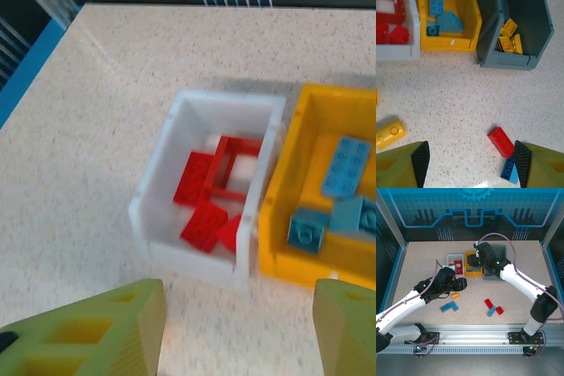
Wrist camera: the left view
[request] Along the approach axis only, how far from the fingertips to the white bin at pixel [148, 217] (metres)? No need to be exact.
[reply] 0.21 metres.
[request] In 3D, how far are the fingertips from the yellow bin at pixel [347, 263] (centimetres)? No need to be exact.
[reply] 26 centimetres.
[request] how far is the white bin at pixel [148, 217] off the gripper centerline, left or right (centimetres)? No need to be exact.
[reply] Left by 9 centimetres.
